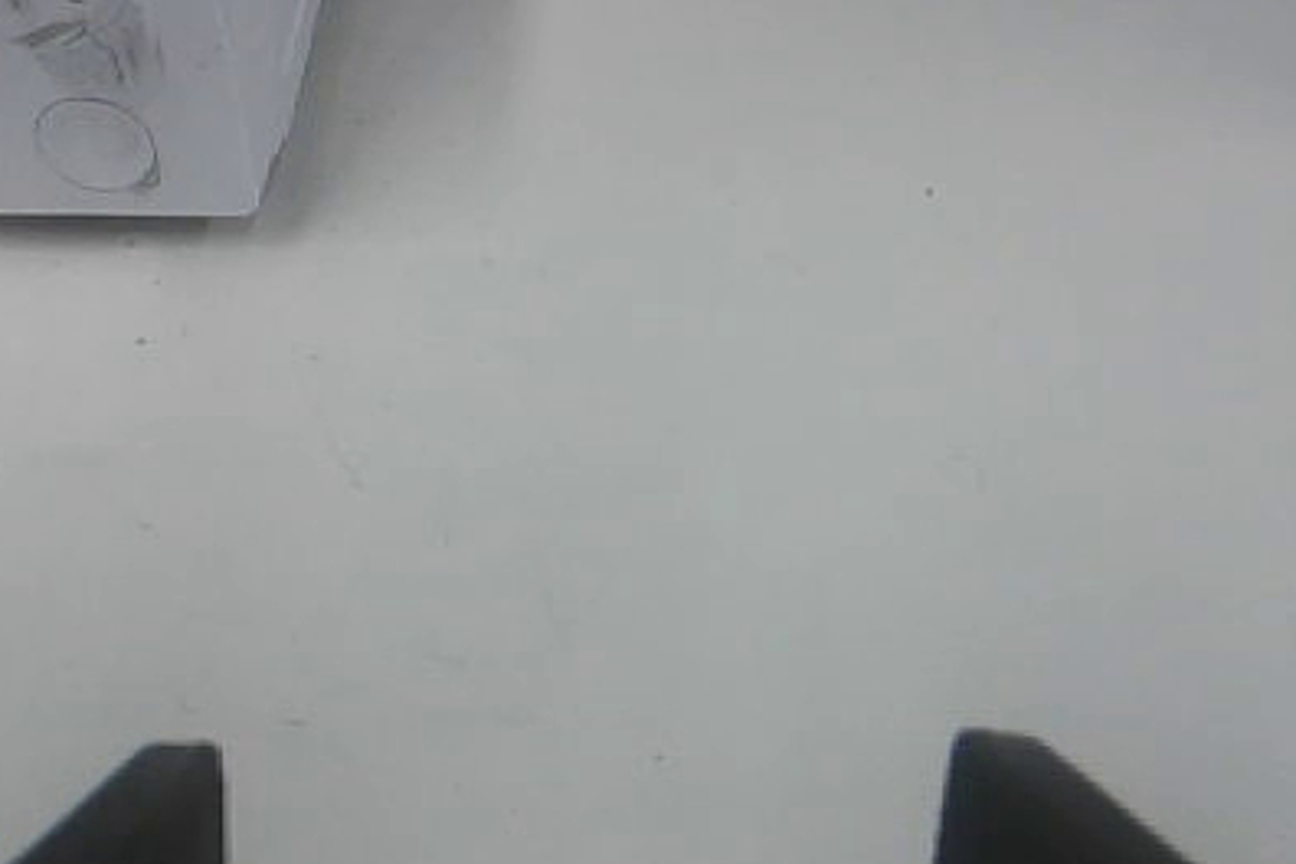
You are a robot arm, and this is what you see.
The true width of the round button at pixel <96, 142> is 35 millimeters.
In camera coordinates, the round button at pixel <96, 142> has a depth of 508 millimeters.
